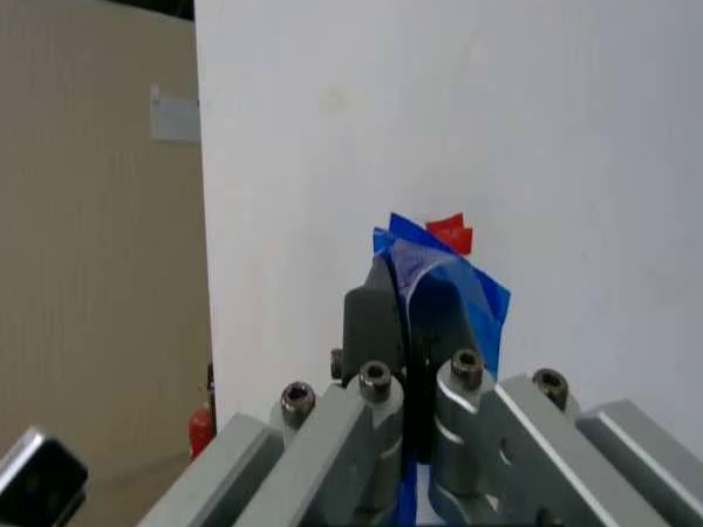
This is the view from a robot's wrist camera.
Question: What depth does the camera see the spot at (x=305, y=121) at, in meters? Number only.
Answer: 0.58

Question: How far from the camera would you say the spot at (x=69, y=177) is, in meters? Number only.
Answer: 1.92

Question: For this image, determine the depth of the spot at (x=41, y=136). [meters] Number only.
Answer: 1.86

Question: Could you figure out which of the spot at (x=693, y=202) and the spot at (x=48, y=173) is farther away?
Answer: spot at (x=48, y=173)

